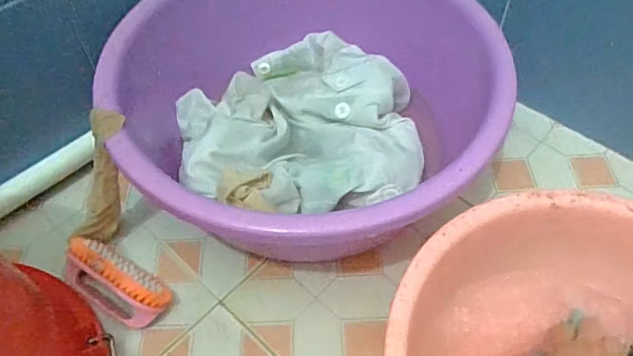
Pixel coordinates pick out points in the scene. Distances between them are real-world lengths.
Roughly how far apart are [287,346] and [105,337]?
0.19m

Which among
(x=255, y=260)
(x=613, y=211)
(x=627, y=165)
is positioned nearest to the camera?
(x=613, y=211)

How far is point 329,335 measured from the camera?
1.814 ft

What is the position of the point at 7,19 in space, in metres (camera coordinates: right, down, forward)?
(-0.395, -0.202, 0.648)

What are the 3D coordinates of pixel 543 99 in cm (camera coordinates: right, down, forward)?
(32.4, -11.2, 72.6)

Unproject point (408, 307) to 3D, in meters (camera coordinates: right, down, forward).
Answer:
(0.078, 0.110, 0.429)

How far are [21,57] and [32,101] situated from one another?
0.06m

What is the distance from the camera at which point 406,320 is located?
1.387 ft

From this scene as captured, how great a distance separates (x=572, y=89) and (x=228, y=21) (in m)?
0.49

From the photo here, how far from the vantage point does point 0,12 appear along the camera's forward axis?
0.64 m

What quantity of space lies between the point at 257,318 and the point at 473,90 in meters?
0.37

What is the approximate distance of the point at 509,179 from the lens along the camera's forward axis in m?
0.67

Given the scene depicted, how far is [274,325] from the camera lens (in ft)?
1.84

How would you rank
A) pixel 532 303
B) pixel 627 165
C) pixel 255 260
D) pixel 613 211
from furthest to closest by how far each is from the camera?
1. pixel 627 165
2. pixel 255 260
3. pixel 532 303
4. pixel 613 211

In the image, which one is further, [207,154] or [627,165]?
[627,165]

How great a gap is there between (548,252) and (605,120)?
10.71 inches

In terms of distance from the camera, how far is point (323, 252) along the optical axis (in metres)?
0.57

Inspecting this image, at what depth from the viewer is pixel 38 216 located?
2.157 feet

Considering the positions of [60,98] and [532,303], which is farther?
[60,98]

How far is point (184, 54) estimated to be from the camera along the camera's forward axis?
0.69 meters

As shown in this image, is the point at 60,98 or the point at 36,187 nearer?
the point at 36,187

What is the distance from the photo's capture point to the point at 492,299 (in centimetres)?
53.8

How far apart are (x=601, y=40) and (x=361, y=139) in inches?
13.01
